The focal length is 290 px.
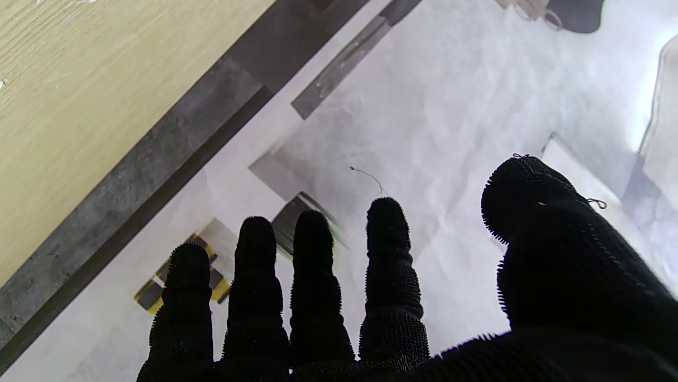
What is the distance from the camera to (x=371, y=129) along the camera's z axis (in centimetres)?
46.7

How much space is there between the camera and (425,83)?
49.8cm

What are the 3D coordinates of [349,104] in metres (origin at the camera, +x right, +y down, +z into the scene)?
(0.034, -0.141, 0.463)

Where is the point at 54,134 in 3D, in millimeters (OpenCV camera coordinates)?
(-239, -51, 249)

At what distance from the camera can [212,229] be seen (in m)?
0.41

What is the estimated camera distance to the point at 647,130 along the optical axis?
60.8cm

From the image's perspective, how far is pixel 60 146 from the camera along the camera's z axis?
0.881 ft

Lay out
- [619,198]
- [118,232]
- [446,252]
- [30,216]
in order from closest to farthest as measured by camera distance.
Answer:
1. [30,216]
2. [118,232]
3. [446,252]
4. [619,198]

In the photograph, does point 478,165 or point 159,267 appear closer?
point 159,267

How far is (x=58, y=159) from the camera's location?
0.912ft

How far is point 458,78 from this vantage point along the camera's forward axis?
0.51 m

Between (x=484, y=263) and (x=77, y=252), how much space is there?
0.59 meters

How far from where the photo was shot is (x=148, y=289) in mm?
380

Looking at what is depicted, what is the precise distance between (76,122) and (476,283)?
1.835ft

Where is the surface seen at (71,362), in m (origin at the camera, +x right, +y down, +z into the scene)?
(-0.317, 0.208, 0.350)

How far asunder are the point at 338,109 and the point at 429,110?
0.16 m

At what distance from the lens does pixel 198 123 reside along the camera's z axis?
0.42 meters

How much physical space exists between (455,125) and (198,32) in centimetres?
41.3

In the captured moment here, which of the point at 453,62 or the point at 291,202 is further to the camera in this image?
the point at 453,62

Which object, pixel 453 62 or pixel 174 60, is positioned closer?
pixel 174 60

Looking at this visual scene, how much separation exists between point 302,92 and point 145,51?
220mm

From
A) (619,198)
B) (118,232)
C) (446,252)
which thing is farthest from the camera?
(619,198)

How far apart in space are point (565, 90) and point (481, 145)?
246 millimetres
